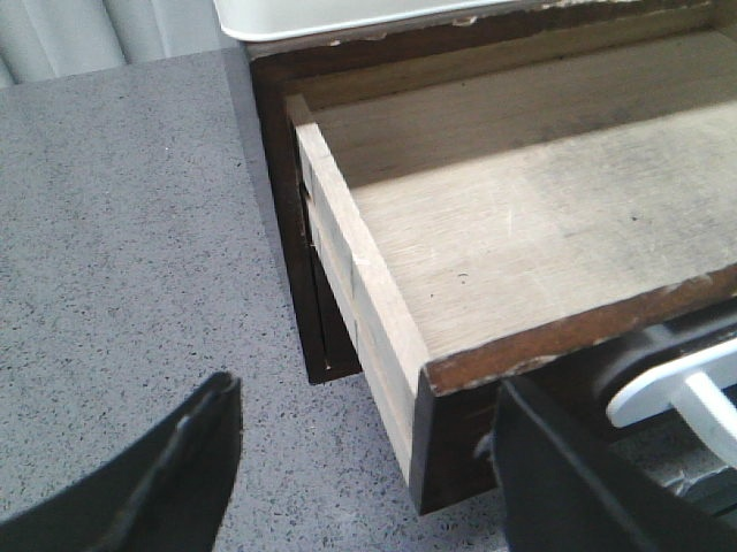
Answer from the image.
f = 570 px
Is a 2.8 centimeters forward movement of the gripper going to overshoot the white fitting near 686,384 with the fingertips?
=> no
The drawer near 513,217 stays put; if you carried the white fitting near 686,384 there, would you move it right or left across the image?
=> left
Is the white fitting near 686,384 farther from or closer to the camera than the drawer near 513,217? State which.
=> closer
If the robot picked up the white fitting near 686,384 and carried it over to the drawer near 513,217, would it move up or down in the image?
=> up
